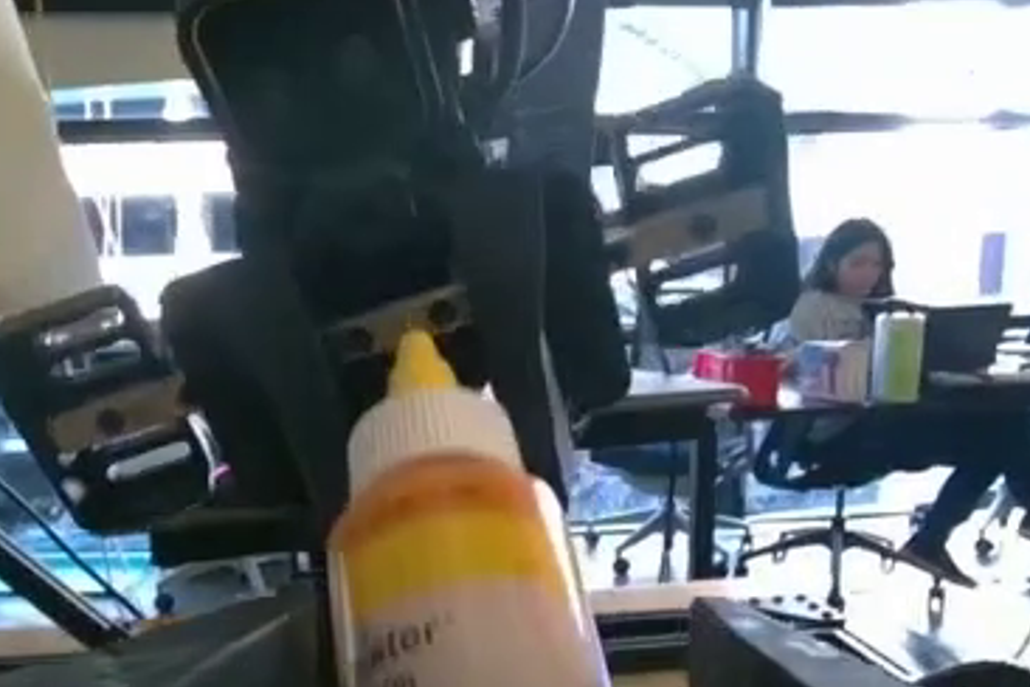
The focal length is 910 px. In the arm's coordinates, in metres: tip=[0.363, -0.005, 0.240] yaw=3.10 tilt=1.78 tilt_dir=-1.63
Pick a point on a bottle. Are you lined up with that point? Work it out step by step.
Bottle: at (454, 671)
Going straight down, the gripper lands at: (514, 626)
Error right in the picture ≈ -0.007 m
Error up in the picture ≈ -0.004 m
Picture right, in the arm's axes = (cos(yaw), sin(yaw)) = (cos(3.10), sin(3.10)) = (-0.999, 0.042)
Picture up, in the arm's axes = (-sin(yaw), cos(yaw)) = (-0.042, -0.999)
Move = error right × picture right + error up × picture up = -0.007 × (-0.999, 0.042) + (-0.004) × (-0.042, -0.999) = (0.007, 0.004) m
Goal = tip + move = (0.363, -0.005) + (0.007, 0.004) = (0.370, -0.001) m
Length of the move = √(0.007² + 0.004²) = 0.008 m
Lined up (within 0.02 m)? 0.008 < 0.02, so yes
